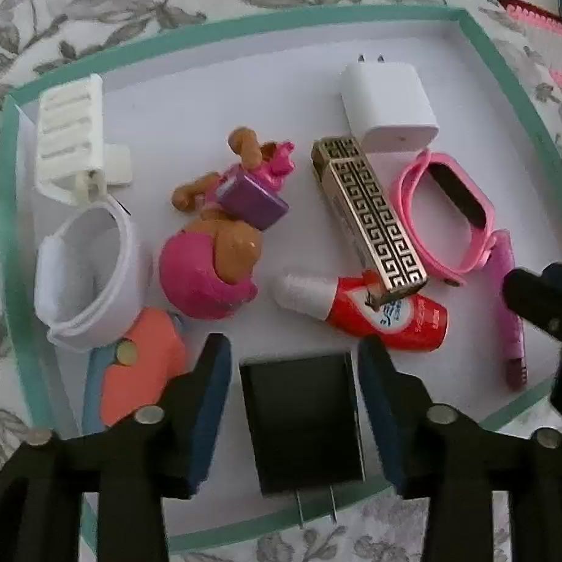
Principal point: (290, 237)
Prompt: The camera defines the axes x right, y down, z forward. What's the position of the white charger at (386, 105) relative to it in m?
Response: (0.046, -0.070, 0.171)

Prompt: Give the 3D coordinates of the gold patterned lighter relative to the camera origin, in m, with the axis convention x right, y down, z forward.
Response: (0.024, -0.031, 0.161)

